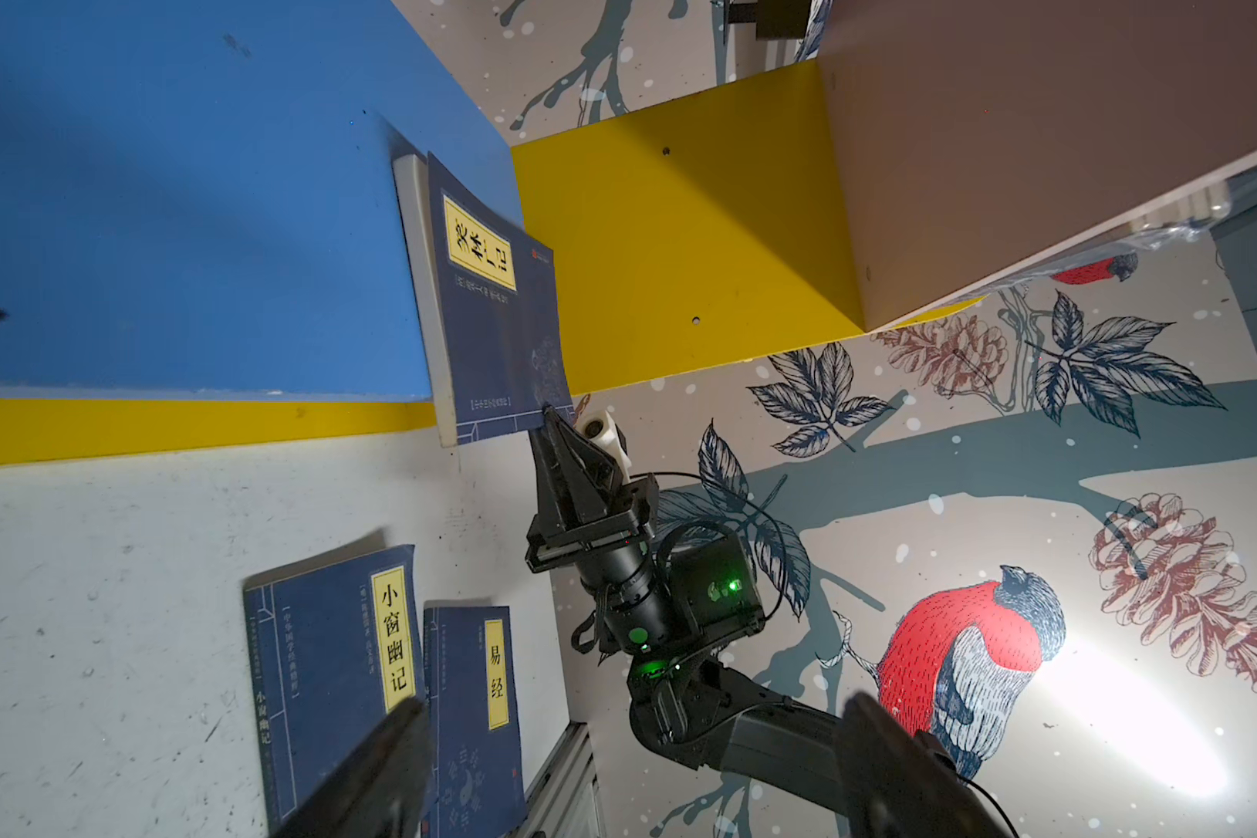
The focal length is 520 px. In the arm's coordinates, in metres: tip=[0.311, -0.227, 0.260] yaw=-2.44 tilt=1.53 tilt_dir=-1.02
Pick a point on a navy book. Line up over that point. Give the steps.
Navy book: pixel (329, 621)
Spot straight below the gripper: (129, 797)
Offset right in the picture ≈ 0.140 m
Offset up in the picture ≈ 0.155 m
Picture right, in the arm's axes = (cos(yaw), sin(yaw)) = (cos(-2.44), sin(-2.44)) = (-0.764, -0.645)
Picture up, in the arm's axes = (-sin(yaw), cos(yaw)) = (0.645, -0.764)
Move = offset right × picture right + offset up × picture up = 0.140 × (-0.764, -0.645) + 0.155 × (0.645, -0.764) = (-0.007, -0.209) m
New position = tip + move = (0.311, -0.227) + (-0.007, -0.209) = (0.304, -0.436) m
Length of the move = √((-0.007)² + (-0.209)²) = 0.209 m
Already lined up (within 0.02 m)? 0.209 ≥ 0.02, so no
